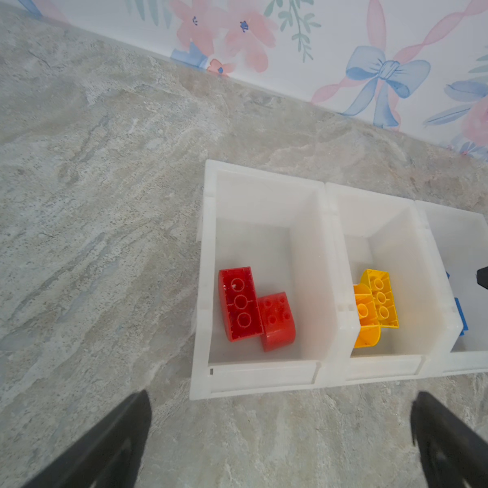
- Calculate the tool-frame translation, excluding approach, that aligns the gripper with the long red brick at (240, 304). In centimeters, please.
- To center the long red brick at (240, 304) on the tool axis, the gripper moves 4 cm left and 8 cm down.
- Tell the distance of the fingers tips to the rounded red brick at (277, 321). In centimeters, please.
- The fingertips are 17 cm from the rounded red brick at (277, 321).
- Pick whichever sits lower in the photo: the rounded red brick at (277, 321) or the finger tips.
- The finger tips are lower in the photo.
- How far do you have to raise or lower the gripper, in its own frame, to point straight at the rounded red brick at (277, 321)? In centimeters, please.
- The gripper's vertical error to the rounded red brick at (277, 321), expressed in its own frame, is 9 cm down.
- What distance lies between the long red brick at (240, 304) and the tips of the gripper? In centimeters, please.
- Close to 18 cm.
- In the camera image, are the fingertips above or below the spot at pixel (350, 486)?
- The fingertips appear above the spot at pixel (350, 486) in the camera image.
